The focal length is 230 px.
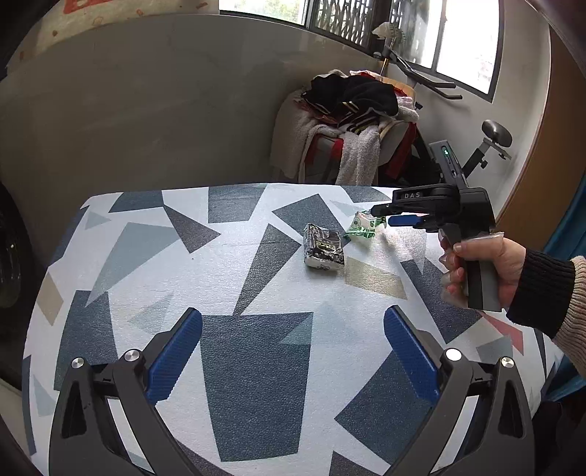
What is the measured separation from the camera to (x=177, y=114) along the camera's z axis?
28.33 inches

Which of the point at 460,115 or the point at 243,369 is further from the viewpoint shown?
the point at 460,115

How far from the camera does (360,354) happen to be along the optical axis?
200 mm

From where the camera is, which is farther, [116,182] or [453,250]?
[116,182]

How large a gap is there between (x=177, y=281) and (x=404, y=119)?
1.055 metres

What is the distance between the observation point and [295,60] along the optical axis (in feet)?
2.829

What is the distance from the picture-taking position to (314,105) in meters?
0.903

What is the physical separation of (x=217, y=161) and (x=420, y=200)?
3.231 feet

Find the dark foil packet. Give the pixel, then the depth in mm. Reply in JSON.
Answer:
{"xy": [324, 249], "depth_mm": 279}

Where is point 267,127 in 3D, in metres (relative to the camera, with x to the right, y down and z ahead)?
(-0.123, -0.599, 1.055)

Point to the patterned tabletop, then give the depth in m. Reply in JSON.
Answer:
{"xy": [121, 256], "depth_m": 0.242}

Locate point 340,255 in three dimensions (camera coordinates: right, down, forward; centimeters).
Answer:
(6.3, 1.5, 28.2)

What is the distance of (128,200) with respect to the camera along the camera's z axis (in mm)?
330

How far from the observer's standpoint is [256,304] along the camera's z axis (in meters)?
0.231

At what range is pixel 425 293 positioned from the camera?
0.878 feet

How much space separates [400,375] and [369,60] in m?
1.788

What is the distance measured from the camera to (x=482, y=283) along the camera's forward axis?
0.176 m

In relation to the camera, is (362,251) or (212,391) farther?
(362,251)

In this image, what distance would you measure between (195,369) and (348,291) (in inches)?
7.44
